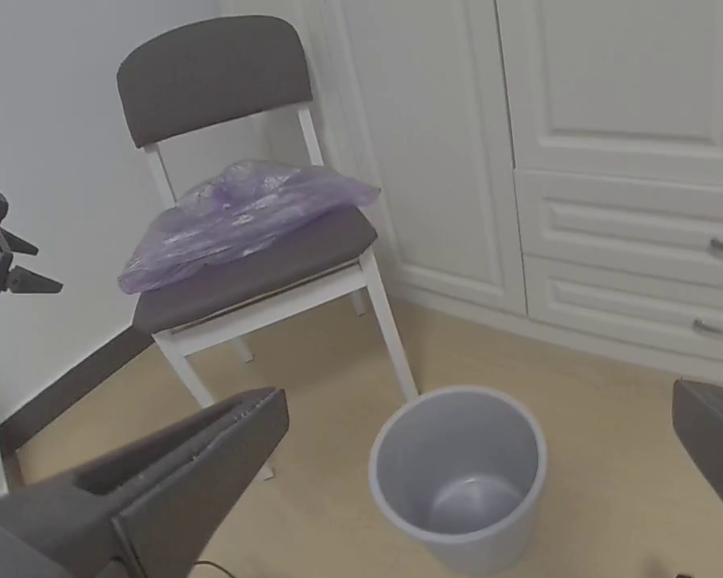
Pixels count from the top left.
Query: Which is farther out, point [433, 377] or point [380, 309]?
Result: Point [433, 377].
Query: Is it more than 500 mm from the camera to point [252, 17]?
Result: Yes.
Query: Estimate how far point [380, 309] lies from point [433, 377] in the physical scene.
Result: Around 303 mm.
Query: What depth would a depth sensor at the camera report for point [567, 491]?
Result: Around 652 mm.
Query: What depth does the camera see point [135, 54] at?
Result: Around 722 mm.
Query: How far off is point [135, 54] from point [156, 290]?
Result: Around 472 mm.
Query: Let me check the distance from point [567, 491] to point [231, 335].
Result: Around 605 mm.
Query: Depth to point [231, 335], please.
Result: Around 669 mm.
